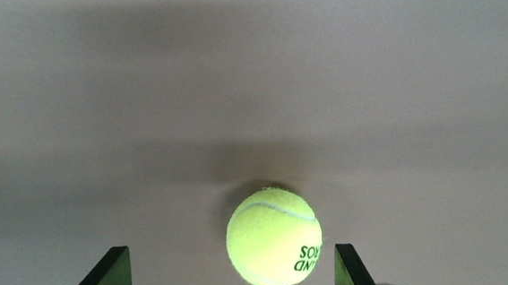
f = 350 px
- Could you tell me whether the ball seen at (274,230) would fit into a gap 1.1 inches wide?
- Nope
